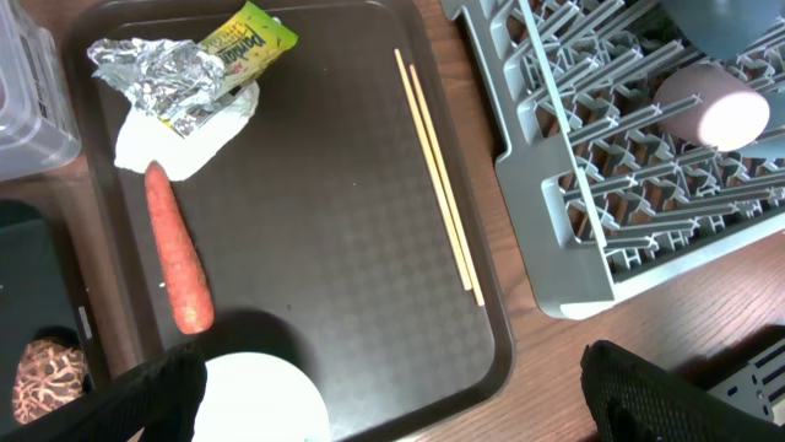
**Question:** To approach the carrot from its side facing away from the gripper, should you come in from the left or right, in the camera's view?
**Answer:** Left

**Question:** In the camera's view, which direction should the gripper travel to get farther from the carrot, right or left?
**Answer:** Right

